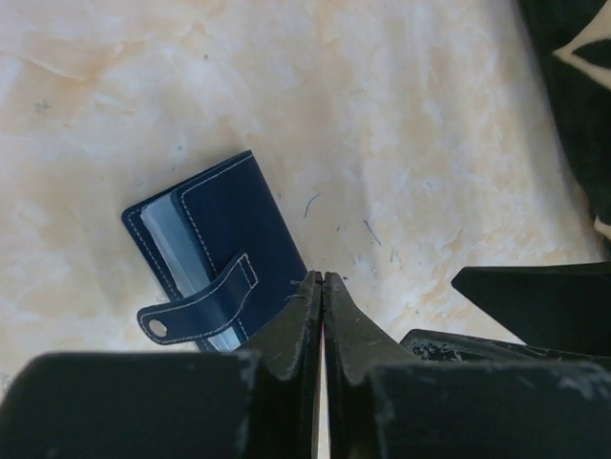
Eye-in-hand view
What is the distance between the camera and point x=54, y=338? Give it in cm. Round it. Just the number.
21

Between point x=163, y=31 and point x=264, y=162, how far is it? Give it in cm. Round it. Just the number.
9

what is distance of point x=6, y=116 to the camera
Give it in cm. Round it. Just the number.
20

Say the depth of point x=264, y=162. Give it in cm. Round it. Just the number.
26

